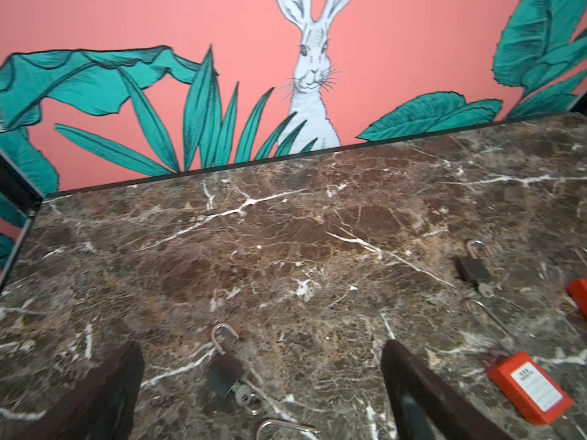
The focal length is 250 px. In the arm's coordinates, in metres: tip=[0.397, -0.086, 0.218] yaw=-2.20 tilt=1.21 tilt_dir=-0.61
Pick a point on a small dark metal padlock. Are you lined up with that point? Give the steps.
Small dark metal padlock: pixel (226, 375)
Spot straight below the gripper: (263, 417)
Offset right in the picture ≈ -0.037 m
Offset up in the picture ≈ 0.031 m
Picture right, in the arm's axes = (cos(yaw), sin(yaw)) = (cos(-2.20), sin(-2.20)) = (-0.589, -0.808)
Picture up, in the arm's axes = (-sin(yaw), cos(yaw)) = (0.808, -0.589)
Move = offset right × picture right + offset up × picture up = -0.037 × (-0.589, -0.808) + 0.031 × (0.808, -0.589) = (0.047, 0.012) m
New position = tip + move = (0.397, -0.086) + (0.047, 0.012) = (0.444, -0.074) m
Distance to move = √(0.047² + 0.012²) = 0.049 m
Lined up (within 0.02 m)? 0.049 ≥ 0.02, so no
